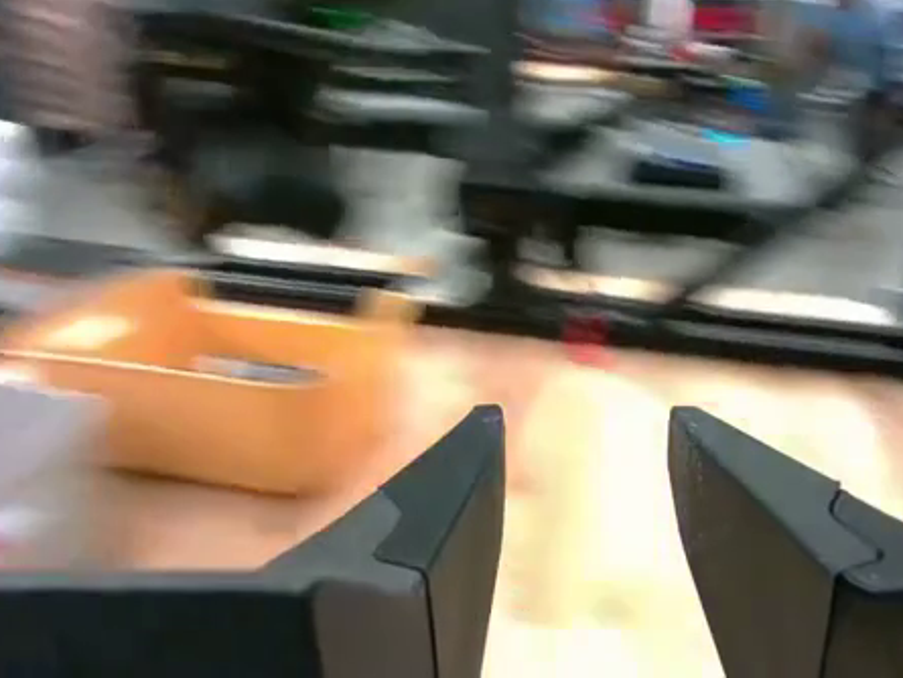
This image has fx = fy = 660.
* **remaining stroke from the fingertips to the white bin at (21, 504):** 4.8 inches
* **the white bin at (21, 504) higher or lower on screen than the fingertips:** Lower
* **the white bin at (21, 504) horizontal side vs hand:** Left
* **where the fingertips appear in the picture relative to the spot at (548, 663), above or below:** Above
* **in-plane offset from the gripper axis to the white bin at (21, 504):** Left by 8.5 inches / down by 4.1 inches
